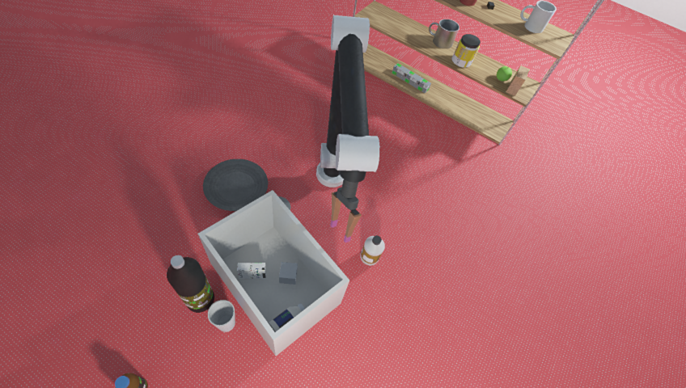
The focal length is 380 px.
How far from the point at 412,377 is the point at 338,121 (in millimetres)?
853

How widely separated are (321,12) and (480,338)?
185.0 centimetres

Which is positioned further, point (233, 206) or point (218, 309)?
point (233, 206)

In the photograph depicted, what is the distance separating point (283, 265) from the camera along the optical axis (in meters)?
1.256

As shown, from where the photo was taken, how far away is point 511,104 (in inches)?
75.83

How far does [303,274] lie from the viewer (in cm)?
130.5

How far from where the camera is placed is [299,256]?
4.324 ft

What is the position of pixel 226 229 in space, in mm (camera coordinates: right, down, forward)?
(-360, 111, 1173)

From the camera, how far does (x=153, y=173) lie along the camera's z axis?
4.767 feet

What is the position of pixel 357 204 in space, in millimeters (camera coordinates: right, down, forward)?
(40, 29, 1077)

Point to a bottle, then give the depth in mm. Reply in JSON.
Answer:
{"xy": [285, 317], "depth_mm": 1167}

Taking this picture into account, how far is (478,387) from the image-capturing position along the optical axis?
3.866 feet

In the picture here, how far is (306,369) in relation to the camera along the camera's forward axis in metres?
1.148

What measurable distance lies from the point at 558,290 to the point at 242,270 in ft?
3.705

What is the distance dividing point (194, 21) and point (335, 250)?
1464 mm

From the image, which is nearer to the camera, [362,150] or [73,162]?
[362,150]

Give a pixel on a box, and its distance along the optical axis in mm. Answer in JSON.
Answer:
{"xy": [251, 270], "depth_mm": 1214}

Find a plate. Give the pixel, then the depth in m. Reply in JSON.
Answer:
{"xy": [235, 183], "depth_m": 1.467}

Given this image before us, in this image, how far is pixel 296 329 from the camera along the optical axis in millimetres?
1074
